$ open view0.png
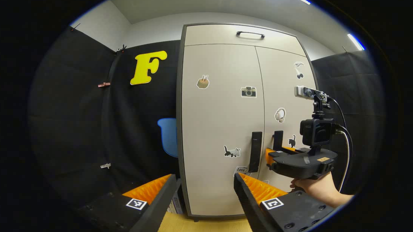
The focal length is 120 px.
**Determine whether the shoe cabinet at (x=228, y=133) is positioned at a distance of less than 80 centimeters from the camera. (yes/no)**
Yes.

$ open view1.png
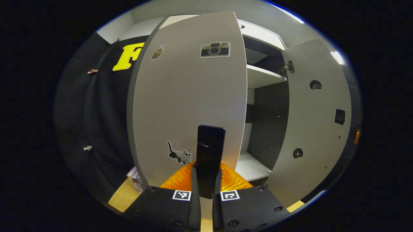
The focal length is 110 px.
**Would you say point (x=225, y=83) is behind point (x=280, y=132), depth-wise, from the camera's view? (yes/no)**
No.

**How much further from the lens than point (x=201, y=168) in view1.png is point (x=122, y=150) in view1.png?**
Around 45 centimeters.

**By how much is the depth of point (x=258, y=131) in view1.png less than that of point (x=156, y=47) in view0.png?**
30 centimeters.

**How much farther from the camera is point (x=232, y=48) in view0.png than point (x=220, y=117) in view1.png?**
21 centimeters.

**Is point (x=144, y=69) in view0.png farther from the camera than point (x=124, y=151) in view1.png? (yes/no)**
Yes.

